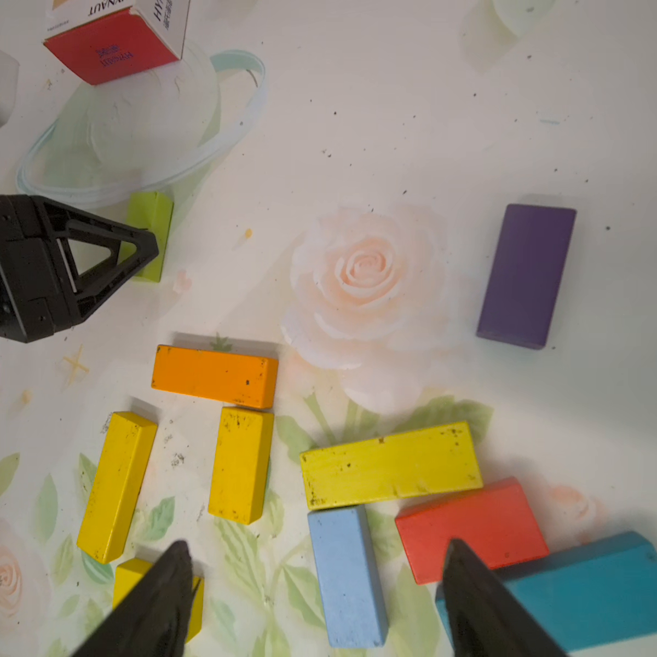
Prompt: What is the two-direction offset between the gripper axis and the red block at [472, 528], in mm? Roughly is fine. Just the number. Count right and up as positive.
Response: +70, -59

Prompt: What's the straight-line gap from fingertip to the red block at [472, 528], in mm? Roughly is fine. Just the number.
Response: 106

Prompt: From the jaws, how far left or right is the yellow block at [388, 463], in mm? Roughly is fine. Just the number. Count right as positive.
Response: +35

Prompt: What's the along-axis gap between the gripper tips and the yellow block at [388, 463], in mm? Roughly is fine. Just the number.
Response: 78

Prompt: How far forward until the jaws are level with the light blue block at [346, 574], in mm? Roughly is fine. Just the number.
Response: 55

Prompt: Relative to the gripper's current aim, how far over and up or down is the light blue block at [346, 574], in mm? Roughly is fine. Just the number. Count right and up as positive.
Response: +14, -95

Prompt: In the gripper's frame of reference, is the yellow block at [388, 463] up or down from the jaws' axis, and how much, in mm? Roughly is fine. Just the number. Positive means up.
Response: -47

